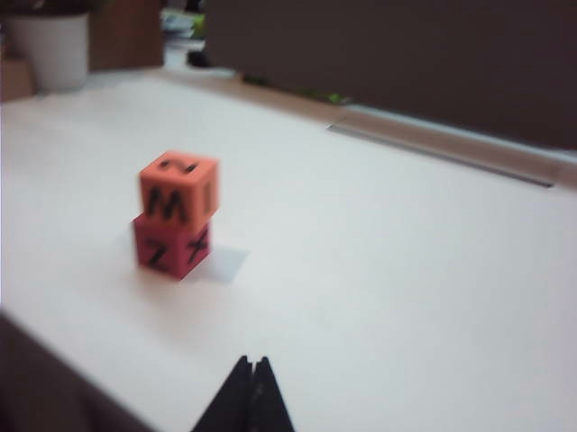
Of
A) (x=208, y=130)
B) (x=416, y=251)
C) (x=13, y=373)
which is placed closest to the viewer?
(x=13, y=373)

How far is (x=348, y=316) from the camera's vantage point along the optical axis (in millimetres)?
354

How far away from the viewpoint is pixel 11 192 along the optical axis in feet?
1.602

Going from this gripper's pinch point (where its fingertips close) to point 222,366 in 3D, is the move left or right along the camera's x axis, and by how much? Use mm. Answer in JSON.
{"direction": "left", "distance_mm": 44}

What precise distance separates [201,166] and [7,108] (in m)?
0.582

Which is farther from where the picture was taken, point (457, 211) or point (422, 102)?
point (422, 102)

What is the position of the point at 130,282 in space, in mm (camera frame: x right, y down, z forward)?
(-148, 61, 372)

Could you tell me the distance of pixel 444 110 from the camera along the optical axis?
2.450 feet

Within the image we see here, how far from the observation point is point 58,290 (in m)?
0.356

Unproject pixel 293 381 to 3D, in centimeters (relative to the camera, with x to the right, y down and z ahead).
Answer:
(0.0, 12.0, 29.6)

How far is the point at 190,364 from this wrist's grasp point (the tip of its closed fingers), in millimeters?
229

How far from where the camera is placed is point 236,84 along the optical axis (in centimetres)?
96.6

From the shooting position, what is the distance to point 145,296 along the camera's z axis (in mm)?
358

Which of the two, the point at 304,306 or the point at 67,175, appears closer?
the point at 304,306

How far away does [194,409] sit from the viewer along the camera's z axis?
0.273 m

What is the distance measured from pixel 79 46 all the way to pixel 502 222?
814mm

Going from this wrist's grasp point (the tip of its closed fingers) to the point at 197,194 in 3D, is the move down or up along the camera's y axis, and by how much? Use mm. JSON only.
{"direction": "up", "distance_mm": 54}

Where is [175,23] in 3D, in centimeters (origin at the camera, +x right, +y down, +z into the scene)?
(-39.4, -63.6, 137.1)

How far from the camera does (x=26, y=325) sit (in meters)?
0.322

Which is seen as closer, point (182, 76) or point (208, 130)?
point (208, 130)

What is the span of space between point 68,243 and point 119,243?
1.93 inches

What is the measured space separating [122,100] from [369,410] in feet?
2.440

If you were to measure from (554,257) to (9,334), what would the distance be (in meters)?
0.529

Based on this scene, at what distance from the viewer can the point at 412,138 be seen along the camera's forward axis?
28.95 inches

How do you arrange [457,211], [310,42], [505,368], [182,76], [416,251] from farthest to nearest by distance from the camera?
1. [182,76]
2. [310,42]
3. [457,211]
4. [416,251]
5. [505,368]

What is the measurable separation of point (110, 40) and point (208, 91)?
0.265 metres

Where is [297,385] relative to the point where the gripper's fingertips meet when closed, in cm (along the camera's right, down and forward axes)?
(1.2, 8.5, 19.8)
